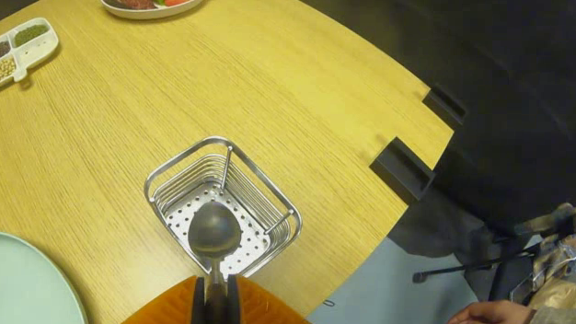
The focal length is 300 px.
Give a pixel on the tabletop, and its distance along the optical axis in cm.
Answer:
(194,77), 37.2 cm

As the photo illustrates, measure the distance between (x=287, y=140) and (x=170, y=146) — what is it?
0.447 ft

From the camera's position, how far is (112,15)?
16.23 inches

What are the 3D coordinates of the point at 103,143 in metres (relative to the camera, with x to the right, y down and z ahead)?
(-0.211, -0.025, 0.294)

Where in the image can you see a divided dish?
[14,53]

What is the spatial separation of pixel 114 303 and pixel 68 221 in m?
0.110

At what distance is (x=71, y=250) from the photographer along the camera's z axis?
22.6cm

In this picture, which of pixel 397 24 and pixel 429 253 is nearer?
pixel 397 24

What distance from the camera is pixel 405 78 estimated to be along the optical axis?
477 millimetres

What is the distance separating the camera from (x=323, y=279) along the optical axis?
0.277m

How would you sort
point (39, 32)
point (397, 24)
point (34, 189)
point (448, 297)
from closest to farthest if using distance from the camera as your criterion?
point (34, 189) → point (39, 32) → point (397, 24) → point (448, 297)

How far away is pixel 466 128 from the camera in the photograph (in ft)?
2.986

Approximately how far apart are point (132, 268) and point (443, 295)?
1460mm

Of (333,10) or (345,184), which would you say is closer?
(345,184)

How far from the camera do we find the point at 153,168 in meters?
0.296

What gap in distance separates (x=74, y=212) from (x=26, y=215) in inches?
2.54

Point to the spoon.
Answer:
[213,232]

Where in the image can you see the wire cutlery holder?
(176, 180)

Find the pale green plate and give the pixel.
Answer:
(43, 280)

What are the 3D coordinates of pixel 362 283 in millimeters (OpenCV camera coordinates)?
(333, 566, 1112)

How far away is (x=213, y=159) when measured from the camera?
24.7 centimetres

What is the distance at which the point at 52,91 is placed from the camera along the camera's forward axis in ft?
1.001
